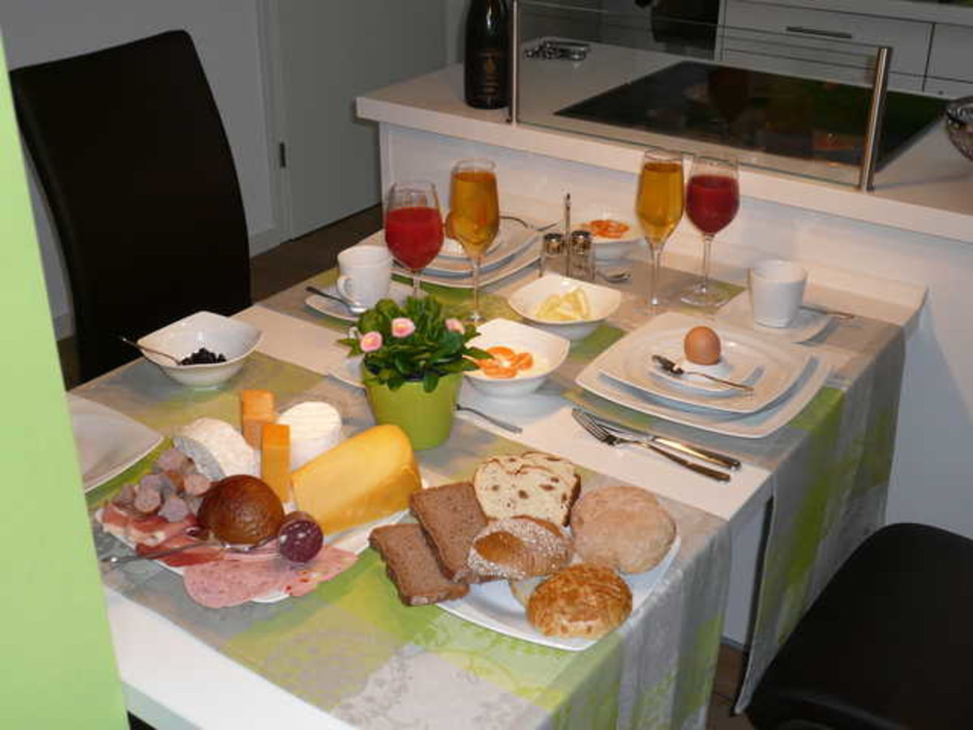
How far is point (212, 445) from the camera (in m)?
1.267
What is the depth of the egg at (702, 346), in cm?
146.9
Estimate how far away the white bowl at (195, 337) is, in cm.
150.8
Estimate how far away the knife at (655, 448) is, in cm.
134.8
